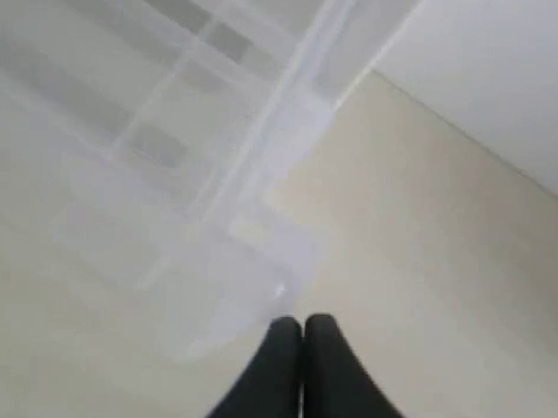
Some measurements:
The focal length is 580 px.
the spot at pixel column 160, row 408-the spot at pixel column 492, row 330 closer to camera - The spot at pixel column 160, row 408.
which nearer the spot at pixel column 478, row 102 vs the spot at pixel column 54, row 316 - The spot at pixel column 54, row 316.
camera range to the spot at pixel column 335, row 275 - 38.1 cm.
measured depth of the spot at pixel column 468, row 332 - 41.1 cm.
depth of the spot at pixel column 542, row 336 - 44.6 cm.
